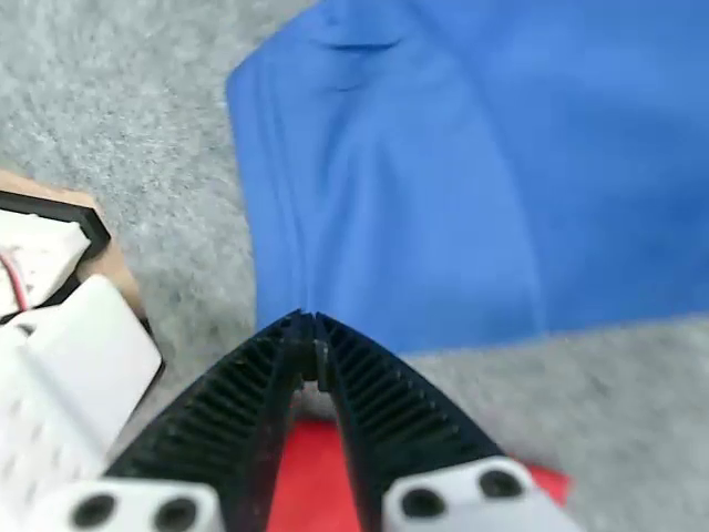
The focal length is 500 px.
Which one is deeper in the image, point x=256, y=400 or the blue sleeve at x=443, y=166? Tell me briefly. I think the blue sleeve at x=443, y=166.
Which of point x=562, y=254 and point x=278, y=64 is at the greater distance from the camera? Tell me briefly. It would be point x=562, y=254.
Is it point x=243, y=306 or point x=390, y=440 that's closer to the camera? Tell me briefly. Point x=390, y=440 is closer.
